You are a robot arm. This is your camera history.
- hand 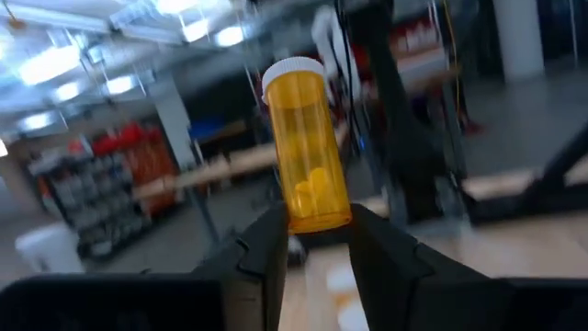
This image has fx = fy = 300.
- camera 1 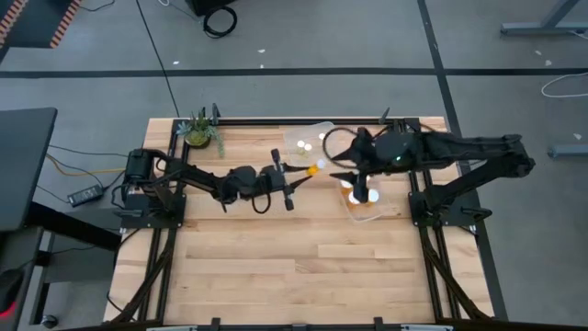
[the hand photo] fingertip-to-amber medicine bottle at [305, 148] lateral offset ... left: 7 millimetres
